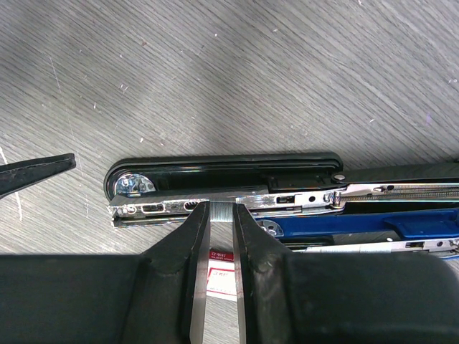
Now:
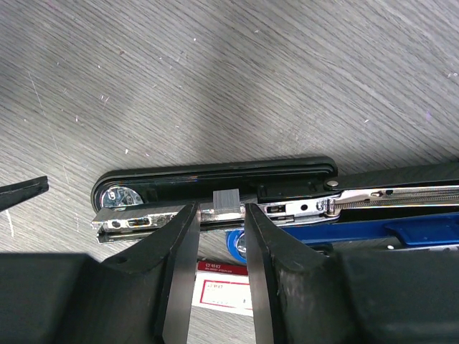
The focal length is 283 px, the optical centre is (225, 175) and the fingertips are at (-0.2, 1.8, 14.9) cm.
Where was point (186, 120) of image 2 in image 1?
[202, 111]
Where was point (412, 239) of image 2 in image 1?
[409, 232]
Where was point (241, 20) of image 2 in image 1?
[261, 19]
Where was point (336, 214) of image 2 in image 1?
[341, 206]
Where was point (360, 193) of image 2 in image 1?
[364, 188]
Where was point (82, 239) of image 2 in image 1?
[91, 225]
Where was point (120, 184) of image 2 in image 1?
[134, 171]
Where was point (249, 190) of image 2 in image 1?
[260, 182]
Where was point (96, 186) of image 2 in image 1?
[110, 173]
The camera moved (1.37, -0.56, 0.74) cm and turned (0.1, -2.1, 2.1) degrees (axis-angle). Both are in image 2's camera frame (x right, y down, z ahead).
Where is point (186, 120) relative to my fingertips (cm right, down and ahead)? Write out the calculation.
Match in image 1: (202, 111)
Lens distortion: small
Without the rotation = (202, 111) rotated by (-0.1, 2.1, -2.1) degrees = (210, 112)
Shift in x = 210 − 186 = 24 px
Pixels from centre = 210 − 225 = -15 px
Depth = (focal length × move right − pixels from centre × move ahead) ÷ shift = (283 × 1.37 − (-15) × 0.74) ÷ 24 = (387.71 − (-11.1)) ÷ 24 = 398.81 ÷ 24 = 16.6 cm
Right of the camera = (x − centre x) × depth ÷ focal length = (186 − 225) × 16.6 ÷ 283 = -2.3 cm
Down from the camera = (y − centre y) × depth ÷ focal length = (120 − 175) × 16.6 ÷ 283 = -3.2 cm
Offset = (right, down, depth) − fingertips = (-2.3, -3.2, 16.6) − (-0.2, 1.8, 14.9) = (-2.1, -5.0, 1.7) cm
Would the fingertips close on that exact spot? no
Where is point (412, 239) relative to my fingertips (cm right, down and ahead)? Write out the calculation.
Match in image 1: (409, 232)
Lens distortion: small
Without the rotation = (409, 232) rotated by (-0.1, 2.1, -2.1) degrees = (426, 227)
Shift in x = 426 − 412 = 14 px
Pixels from centre = 426 − 225 = 201 px
Depth = (focal length × move right − pixels from centre × move ahead) ÷ shift = (283 × 1.37 − 201 × 0.74) ÷ 14 = (387.71 − 148.74) ÷ 14 = 238.97 ÷ 14 = 17.1 cm
Right of the camera = (x − centre x) × depth ÷ focal length = (412 − 225) × 17.1 ÷ 283 = 11.3 cm
Down from the camera = (y − centre y) × depth ÷ focal length = (239 − 175) × 17.1 ÷ 283 = 3.9 cm
Offset = (right, down, depth) − fingertips = (11.3, 3.9, 17.1) − (-0.2, 1.8, 14.9) = (11.5, 2.1, 2.2) cm
Would the fingertips close on that exact spot? no
